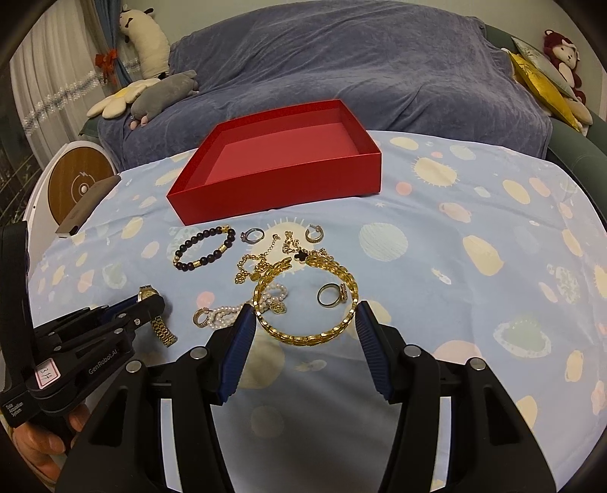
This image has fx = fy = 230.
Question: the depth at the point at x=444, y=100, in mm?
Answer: 584

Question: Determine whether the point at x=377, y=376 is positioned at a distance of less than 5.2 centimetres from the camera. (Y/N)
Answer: N

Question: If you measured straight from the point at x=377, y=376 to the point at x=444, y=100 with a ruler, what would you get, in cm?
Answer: 88.3

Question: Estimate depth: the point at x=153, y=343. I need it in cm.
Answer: 16.7

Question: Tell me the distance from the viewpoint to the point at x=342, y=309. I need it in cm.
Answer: 17.1

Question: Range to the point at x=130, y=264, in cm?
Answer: 24.0

